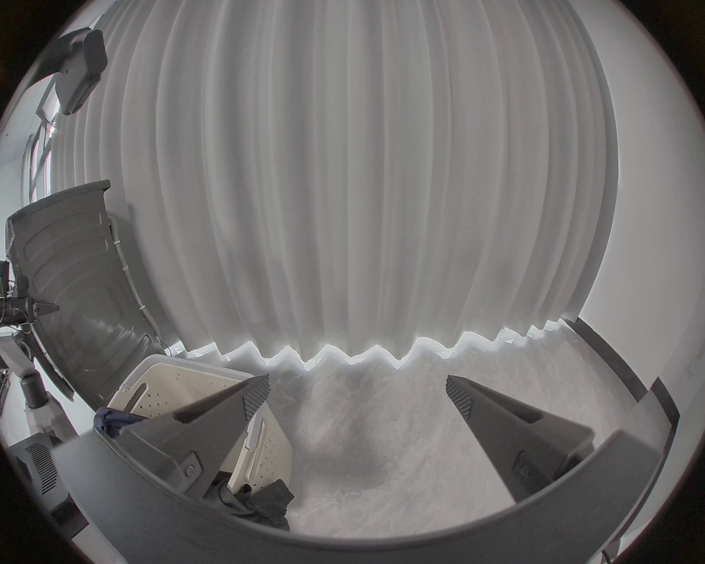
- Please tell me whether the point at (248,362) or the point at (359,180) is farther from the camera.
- the point at (248,362)
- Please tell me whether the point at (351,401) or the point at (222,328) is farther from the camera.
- the point at (222,328)
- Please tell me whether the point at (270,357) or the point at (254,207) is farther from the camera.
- the point at (270,357)
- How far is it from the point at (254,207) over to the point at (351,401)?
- about 71.5 cm
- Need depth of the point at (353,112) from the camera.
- about 37.7 cm
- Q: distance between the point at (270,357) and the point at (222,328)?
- about 24.1 cm
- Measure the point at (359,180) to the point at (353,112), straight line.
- about 17.8 cm
